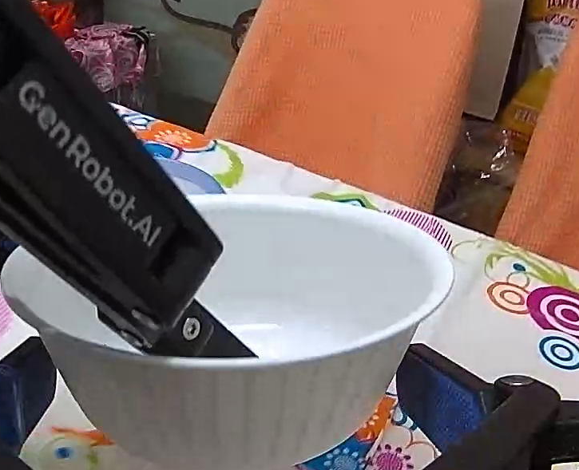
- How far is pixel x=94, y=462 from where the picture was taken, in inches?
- Around 8.5 in.
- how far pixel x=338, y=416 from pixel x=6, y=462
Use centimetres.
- Around 6.8 cm.
